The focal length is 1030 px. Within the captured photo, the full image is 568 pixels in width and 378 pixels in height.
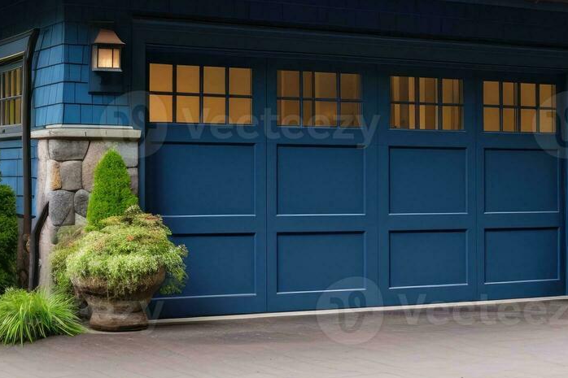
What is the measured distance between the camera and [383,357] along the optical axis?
7.55 m

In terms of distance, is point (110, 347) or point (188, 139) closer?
point (110, 347)

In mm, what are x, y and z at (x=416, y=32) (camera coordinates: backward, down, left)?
(-10100, -1556, -1304)

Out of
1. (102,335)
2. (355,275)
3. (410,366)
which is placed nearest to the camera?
(410,366)

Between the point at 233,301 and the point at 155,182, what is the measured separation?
1.32m

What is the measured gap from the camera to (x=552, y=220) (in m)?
11.0

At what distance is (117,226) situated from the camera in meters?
8.57

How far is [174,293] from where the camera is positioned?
918 centimetres

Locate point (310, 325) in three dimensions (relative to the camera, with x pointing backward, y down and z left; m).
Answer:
(-9.20, 1.21, -0.24)

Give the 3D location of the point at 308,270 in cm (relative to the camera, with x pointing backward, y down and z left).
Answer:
(-989, 77, -24)

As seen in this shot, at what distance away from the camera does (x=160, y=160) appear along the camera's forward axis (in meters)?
9.36

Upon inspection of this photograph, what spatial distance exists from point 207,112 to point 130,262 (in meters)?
1.91

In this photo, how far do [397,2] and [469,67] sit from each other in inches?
43.3

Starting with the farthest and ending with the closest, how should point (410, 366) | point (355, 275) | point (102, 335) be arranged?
point (355, 275) → point (102, 335) → point (410, 366)

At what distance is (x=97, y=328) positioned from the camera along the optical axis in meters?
8.72

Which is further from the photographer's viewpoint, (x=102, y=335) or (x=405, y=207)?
(x=405, y=207)

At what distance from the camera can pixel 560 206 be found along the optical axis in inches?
434

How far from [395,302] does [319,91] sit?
2.24 meters

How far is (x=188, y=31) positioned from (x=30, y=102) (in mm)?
1575

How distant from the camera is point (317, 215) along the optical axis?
9.90m

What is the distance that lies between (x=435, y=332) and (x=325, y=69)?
2.82 meters

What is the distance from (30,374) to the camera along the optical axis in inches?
278

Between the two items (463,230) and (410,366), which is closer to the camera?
(410,366)
